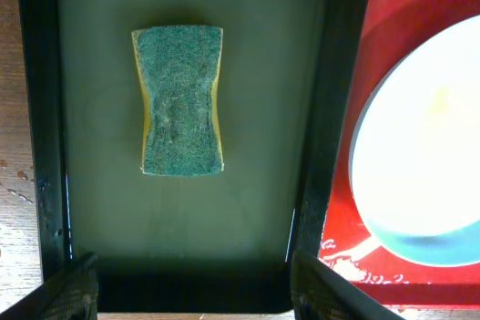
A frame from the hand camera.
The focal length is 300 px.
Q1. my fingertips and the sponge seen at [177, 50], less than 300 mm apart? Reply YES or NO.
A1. YES

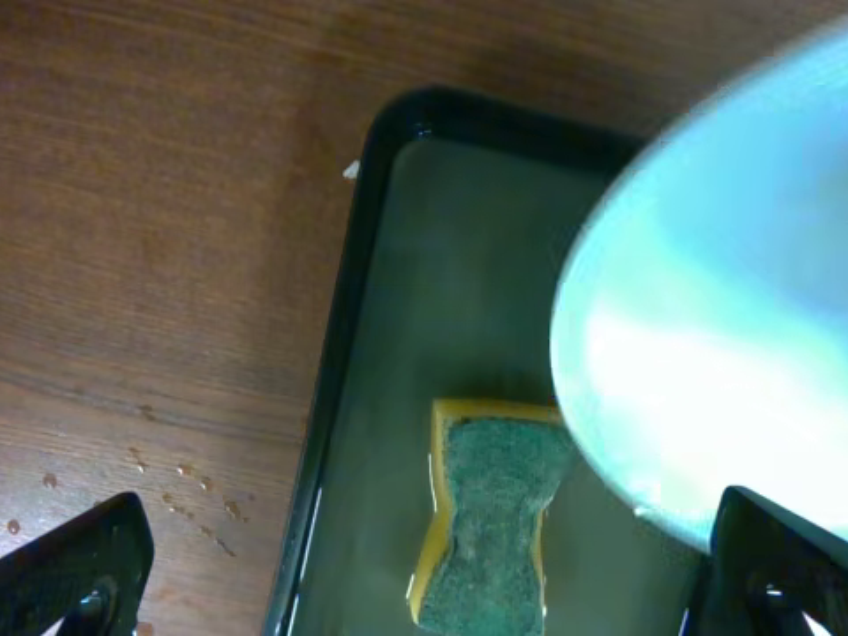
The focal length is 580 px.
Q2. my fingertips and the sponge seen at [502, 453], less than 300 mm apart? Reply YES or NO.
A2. YES

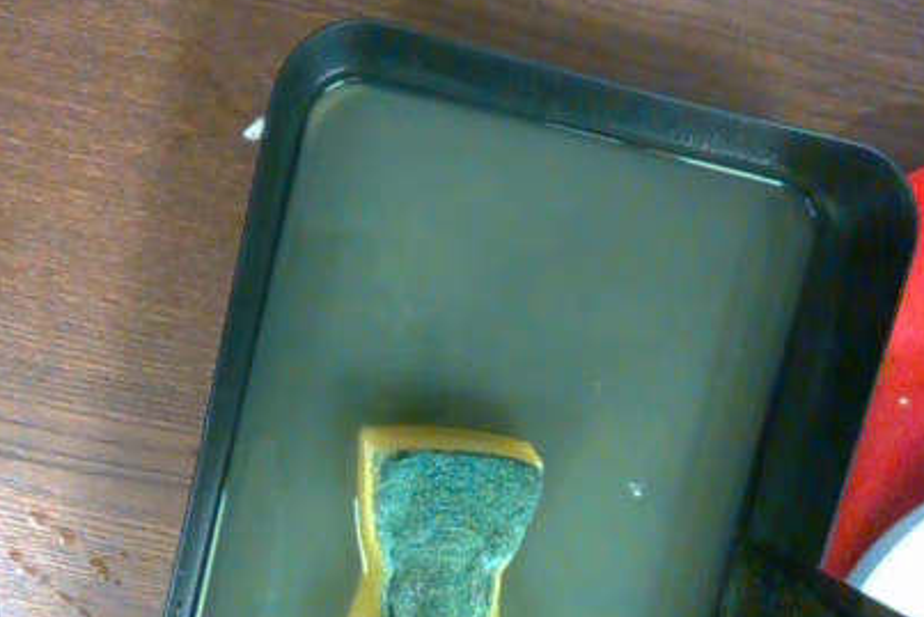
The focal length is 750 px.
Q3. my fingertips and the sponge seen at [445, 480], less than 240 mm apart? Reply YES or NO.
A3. YES

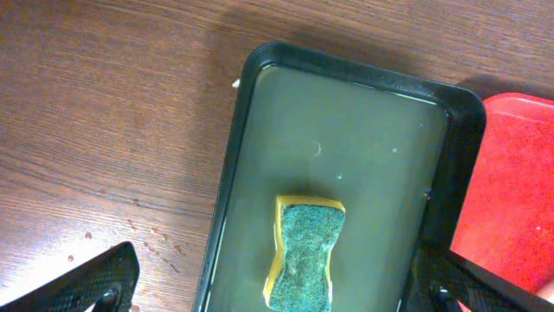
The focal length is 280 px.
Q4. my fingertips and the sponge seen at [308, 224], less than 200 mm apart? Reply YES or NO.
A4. YES

